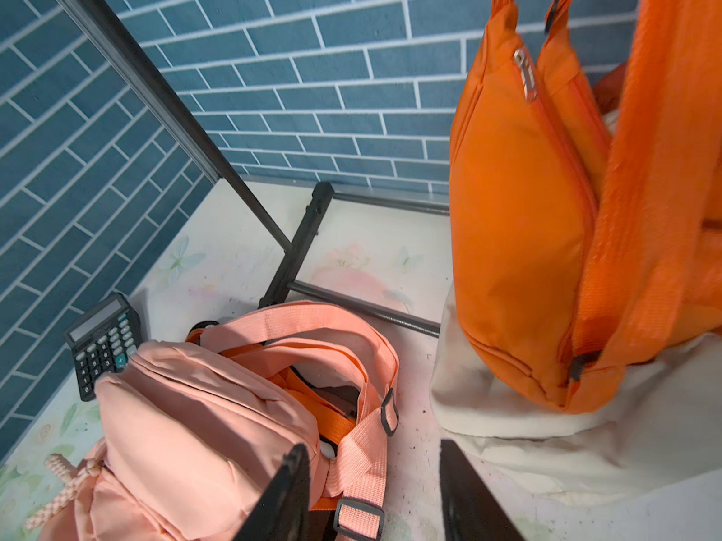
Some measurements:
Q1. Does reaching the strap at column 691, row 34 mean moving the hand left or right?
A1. Right!

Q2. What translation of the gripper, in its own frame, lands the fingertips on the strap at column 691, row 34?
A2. 9.9 cm to the right / 10.9 cm up / 5.3 cm forward

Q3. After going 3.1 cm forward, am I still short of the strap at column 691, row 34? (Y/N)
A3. Y

